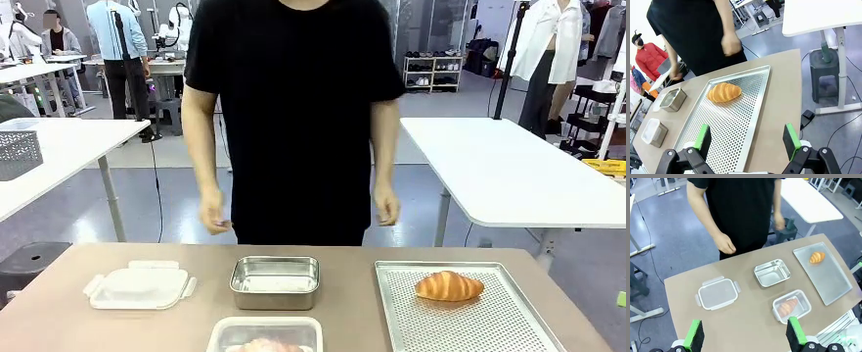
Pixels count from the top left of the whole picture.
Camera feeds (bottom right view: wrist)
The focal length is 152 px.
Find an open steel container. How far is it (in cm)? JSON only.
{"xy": [772, 273], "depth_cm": 85.9}
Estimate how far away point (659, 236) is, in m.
2.003
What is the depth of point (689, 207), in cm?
232.6
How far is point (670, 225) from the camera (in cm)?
211.1
